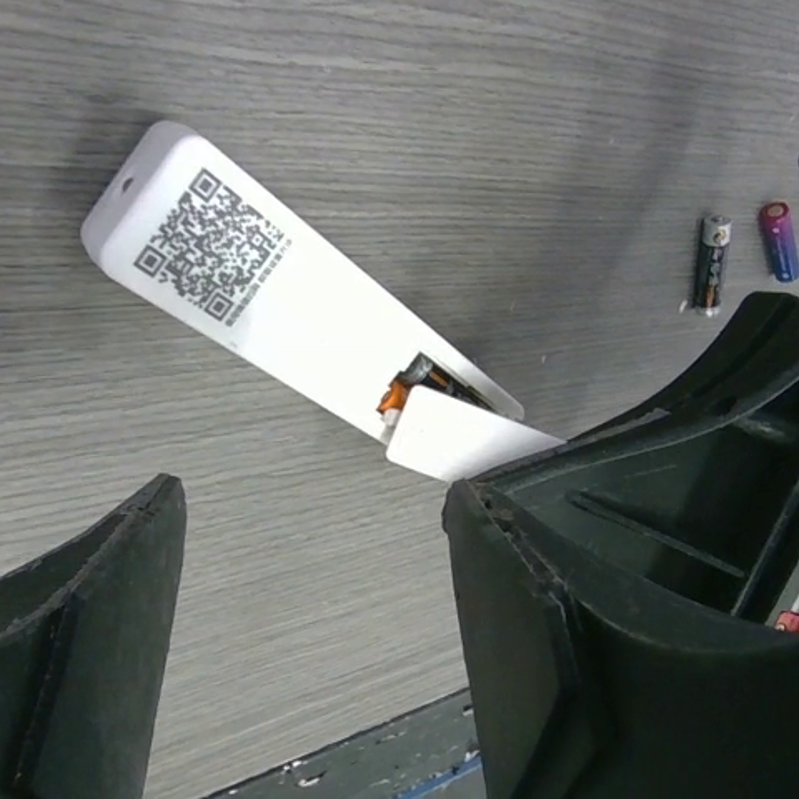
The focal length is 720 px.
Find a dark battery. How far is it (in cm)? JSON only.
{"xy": [716, 232], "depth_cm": 28.1}
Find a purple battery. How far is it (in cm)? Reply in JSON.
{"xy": [774, 217], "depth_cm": 30.0}
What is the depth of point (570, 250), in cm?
25.1
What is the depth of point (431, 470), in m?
0.213
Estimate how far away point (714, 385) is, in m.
0.209
